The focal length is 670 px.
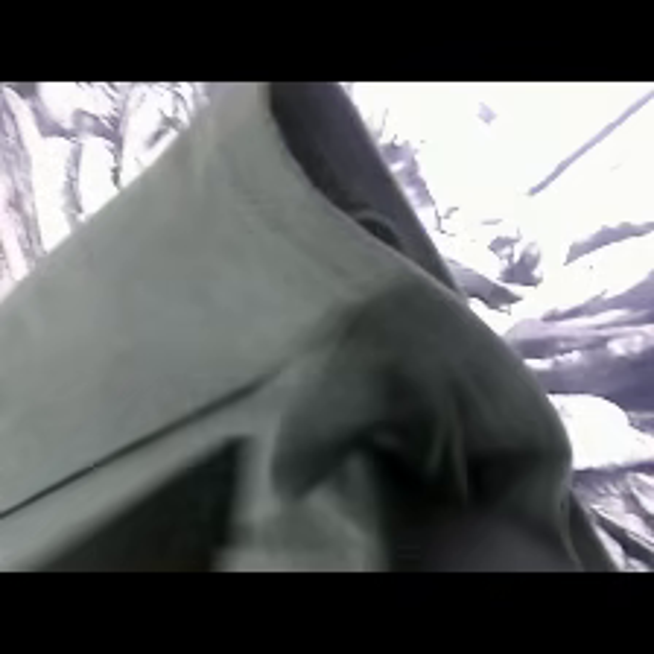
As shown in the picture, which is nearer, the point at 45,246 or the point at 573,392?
the point at 573,392

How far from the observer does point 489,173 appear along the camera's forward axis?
161 mm

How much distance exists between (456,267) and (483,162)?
2.8cm

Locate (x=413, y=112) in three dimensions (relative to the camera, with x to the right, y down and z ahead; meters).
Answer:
(0.031, -0.061, 0.164)

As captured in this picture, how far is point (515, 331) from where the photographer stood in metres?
0.175

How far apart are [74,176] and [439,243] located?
13.3 centimetres

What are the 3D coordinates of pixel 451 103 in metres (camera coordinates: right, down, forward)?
(0.039, -0.061, 0.159)

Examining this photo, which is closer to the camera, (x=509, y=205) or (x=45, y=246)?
(x=509, y=205)

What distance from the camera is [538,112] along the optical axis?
0.150m

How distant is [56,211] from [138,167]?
48 mm

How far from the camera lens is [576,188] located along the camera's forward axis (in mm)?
153

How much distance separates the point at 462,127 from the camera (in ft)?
0.524

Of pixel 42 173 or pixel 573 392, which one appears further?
pixel 42 173

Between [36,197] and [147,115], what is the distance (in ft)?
0.221

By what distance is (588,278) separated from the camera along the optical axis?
0.526ft

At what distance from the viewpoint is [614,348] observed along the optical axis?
164mm

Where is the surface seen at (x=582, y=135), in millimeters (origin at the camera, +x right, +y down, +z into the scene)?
(65, -50, 148)

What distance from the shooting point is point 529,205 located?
6.29 inches

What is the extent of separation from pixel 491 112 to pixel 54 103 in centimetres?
14.6

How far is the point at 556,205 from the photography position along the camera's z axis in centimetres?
15.7
